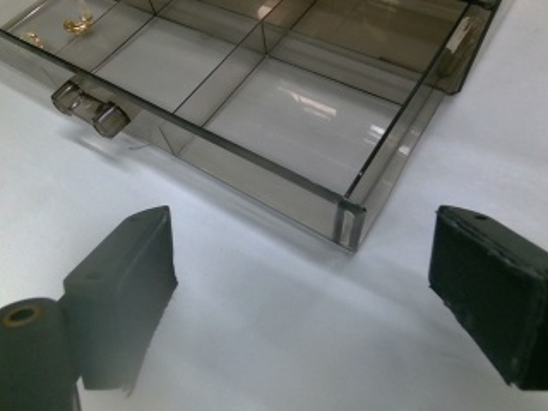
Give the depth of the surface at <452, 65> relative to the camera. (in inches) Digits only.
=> 5.6
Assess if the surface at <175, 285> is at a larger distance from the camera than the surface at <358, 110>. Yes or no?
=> no
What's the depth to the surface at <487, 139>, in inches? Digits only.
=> 5.6
